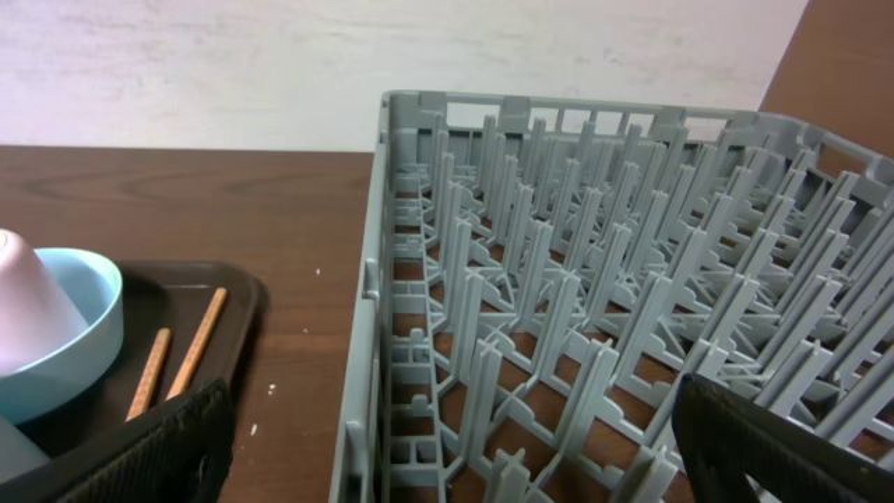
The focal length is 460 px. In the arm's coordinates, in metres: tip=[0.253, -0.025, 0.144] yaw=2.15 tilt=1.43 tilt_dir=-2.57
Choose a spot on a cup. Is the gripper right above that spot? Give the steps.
Cup: at (42, 319)
Spot straight below the gripper: below the picture
Gap right in the picture ≈ -0.209 m
Gap up in the picture ≈ 0.117 m
Picture right, in the arm's axes = (cos(yaw), sin(yaw)) = (cos(2.15), sin(2.15)) = (-0.547, 0.837)
Picture up, in the arm's axes = (-sin(yaw), cos(yaw)) = (-0.837, -0.547)
Move = gap right * picture right + gap up * picture up = -0.209 * (-0.547, 0.837) + 0.117 * (-0.837, -0.547) = (0.016, -0.239) m
Goal = tip + move = (0.253, -0.025) + (0.016, -0.239) = (0.269, -0.264) m
Distance to move = sqrt(0.016^2 + (-0.239)^2) = 0.240 m
Lined up (within 0.02 m)? 0.240 >= 0.02, so no
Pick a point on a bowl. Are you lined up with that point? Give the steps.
Bowl: at (57, 376)
Spot straight below the gripper: below the picture
Gap right in the picture ≈ -0.201 m
Gap up in the picture ≈ 0.103 m
Picture right, in the arm's axes = (cos(yaw), sin(yaw)) = (cos(2.15), sin(2.15)) = (-0.547, 0.837)
Picture up, in the arm's axes = (-sin(yaw), cos(yaw)) = (-0.837, -0.547)
Move = gap right * picture right + gap up * picture up = -0.201 * (-0.547, 0.837) + 0.103 * (-0.837, -0.547) = (0.024, -0.225) m
Goal = tip + move = (0.253, -0.025) + (0.024, -0.225) = (0.277, -0.250) m
Distance to move = sqrt(0.024^2 + (-0.225)^2) = 0.226 m
Lined up (within 0.02 m)? 0.226 >= 0.02, so no
